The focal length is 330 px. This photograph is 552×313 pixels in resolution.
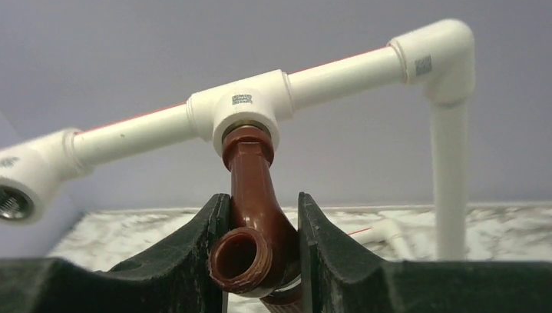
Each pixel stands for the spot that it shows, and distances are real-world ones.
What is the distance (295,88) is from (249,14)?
1.098ft

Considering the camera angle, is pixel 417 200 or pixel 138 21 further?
pixel 417 200

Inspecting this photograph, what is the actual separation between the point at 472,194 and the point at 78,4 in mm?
742

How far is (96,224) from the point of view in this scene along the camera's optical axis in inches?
32.76

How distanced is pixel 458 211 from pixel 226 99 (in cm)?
21.2

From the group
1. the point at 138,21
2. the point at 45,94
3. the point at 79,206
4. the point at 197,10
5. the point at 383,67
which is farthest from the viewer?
the point at 79,206

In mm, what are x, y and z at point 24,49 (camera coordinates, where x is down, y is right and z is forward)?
(-205, -483, 637)

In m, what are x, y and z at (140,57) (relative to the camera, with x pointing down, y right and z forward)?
(-0.173, -0.237, 0.581)

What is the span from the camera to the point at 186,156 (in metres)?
0.696

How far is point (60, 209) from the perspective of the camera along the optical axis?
87.6 cm

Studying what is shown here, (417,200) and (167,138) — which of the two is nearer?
(167,138)

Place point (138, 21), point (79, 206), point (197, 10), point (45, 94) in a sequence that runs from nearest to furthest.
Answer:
point (197, 10)
point (138, 21)
point (45, 94)
point (79, 206)

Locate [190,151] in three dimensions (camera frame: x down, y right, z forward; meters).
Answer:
(-0.011, -0.176, 0.683)

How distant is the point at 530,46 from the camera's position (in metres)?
0.425

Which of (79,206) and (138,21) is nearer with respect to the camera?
(138,21)

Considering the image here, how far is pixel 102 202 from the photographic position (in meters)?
0.878

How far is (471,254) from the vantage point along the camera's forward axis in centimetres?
50.3

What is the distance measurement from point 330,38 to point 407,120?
0.175 meters

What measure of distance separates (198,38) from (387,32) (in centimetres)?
28.8

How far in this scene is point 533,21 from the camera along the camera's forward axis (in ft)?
1.339

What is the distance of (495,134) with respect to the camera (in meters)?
0.501

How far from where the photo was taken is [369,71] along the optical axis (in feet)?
0.669

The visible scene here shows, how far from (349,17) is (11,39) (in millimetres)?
632
